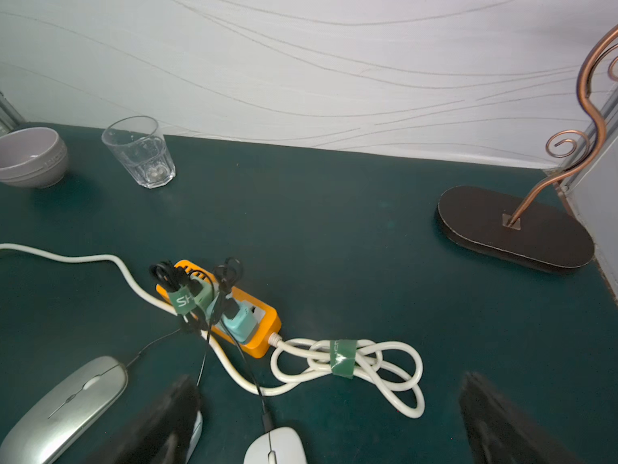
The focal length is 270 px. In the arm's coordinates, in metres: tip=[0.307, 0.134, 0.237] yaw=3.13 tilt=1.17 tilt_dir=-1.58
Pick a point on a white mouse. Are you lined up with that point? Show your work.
White mouse: pixel (275, 456)
Where the gripper would land, going straight down: (330, 453)
Error right in the image ≈ -0.051 m
Error up in the image ≈ -0.005 m
Image right, in the arm's axes = (cos(yaw), sin(yaw)) = (cos(3.13), sin(3.13)) = (-1.000, 0.012)
Image up, in the arm's axes = (-sin(yaw), cos(yaw)) = (-0.012, -1.000)
Move = error right · image right + error up · image up = -0.051 · (-1.000, 0.012) + (-0.005) · (-0.012, -1.000) = (0.051, 0.004) m
Target = tip + move = (0.307, 0.134) + (0.051, 0.004) = (0.358, 0.138) m
Distance to move = √(0.051² + 0.004²) = 0.051 m
Lined up (within 0.02 m)? 0.051 ≥ 0.02, so no
